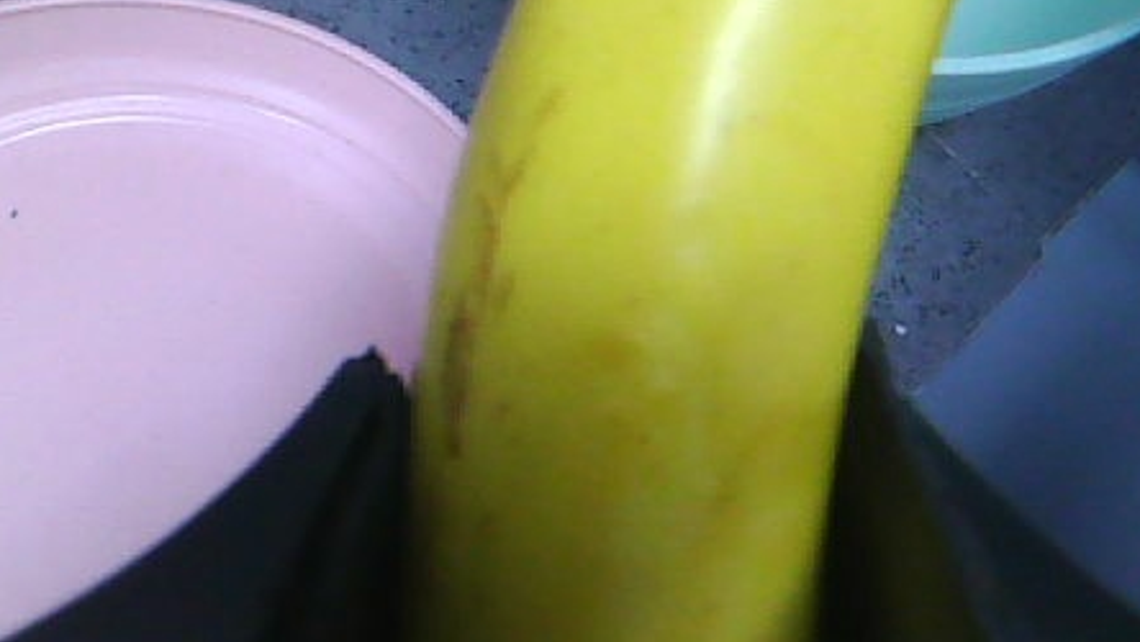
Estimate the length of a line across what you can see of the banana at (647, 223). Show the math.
Actual size ≈ 3.6 cm
Opposite edges: (457, 182), (872, 272)
Size in the image = √((872 - 457)² + (272 - 182)²) = 425 px
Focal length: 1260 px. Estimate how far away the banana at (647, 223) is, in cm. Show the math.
Depth = focal length × actual size / size in the image = 1260 × 3.6 / 425 = 10.7 cm
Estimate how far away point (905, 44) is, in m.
0.107
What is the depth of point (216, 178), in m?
0.296
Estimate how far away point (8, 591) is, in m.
0.255
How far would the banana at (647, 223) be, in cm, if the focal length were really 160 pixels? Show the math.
Depth = focal length × actual size / size in the image = 160 × 3.6 / 425 = 1.4 cm
